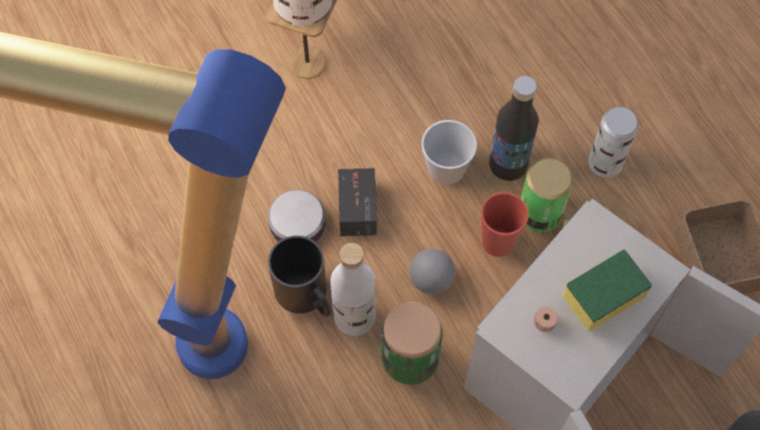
Prompt: What's the camera's distance to the jar at (411, 343) in centimeters?
Response: Roughly 158 centimetres from the viewpoint.

Prompt: The bottle at (353, 292) to the gear at (548, 315), how far in centimeters?
Response: Best guess: 27 centimetres.

Prompt: How far away does the can at (613, 141) sit from the point where this was shot in centimeters?
Response: 173 centimetres, roughly.

Prompt: which one closer to camera, the spot at pixel (306, 252) or the gear at (548, 315)?
Response: The gear at (548, 315).

